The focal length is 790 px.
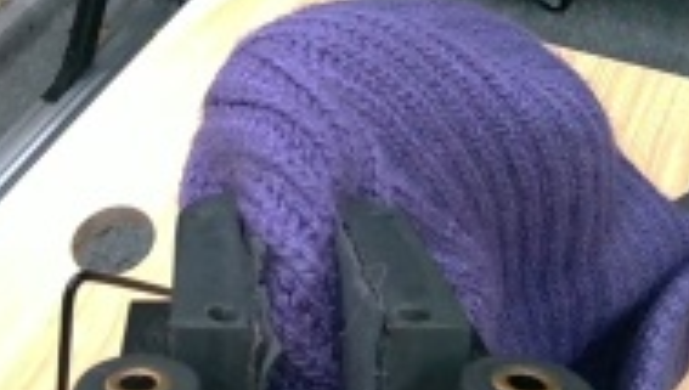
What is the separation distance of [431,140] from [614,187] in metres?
0.069

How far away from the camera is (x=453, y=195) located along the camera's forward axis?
134 millimetres

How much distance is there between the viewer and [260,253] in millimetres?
98

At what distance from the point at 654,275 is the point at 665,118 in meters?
0.303

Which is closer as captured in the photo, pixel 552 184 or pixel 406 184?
pixel 406 184

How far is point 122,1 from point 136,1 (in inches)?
1.27

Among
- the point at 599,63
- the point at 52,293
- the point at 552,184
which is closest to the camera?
the point at 552,184

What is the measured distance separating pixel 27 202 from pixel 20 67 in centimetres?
111.0

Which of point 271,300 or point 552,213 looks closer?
point 271,300

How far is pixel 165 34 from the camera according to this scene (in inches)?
21.80

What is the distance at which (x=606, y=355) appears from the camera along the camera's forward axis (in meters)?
0.199

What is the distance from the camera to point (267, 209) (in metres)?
0.103

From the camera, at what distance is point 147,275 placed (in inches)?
16.54

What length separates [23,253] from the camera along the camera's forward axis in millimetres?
435

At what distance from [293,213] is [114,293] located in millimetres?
340

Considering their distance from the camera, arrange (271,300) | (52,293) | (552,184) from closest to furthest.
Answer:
1. (271,300)
2. (552,184)
3. (52,293)

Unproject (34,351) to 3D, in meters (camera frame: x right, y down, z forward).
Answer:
(-0.162, 0.083, 0.394)

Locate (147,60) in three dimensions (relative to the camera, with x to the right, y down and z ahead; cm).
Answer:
(-13.7, -9.4, 53.7)

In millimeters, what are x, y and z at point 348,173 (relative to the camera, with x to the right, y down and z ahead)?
(0, -3, 114)

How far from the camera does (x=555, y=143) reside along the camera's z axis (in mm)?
151

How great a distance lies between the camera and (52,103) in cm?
137.8

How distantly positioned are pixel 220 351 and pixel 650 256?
0.499 feet
